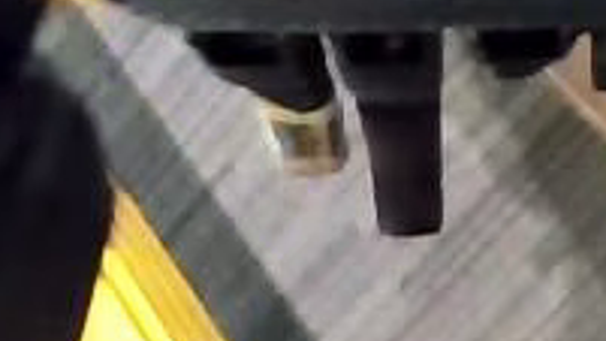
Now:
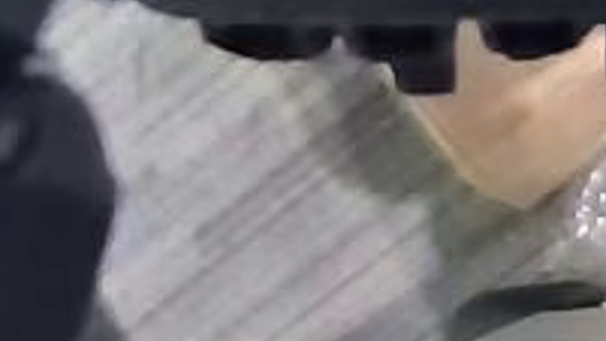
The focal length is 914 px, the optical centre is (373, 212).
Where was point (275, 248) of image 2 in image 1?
[478, 289]
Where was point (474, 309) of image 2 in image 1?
out of view
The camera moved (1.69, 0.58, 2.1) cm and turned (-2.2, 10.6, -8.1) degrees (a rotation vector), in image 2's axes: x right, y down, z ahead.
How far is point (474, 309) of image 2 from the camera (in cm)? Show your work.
Match in image 1: out of view, so can't triangulate
Estimated depth ≈ 63.3 cm
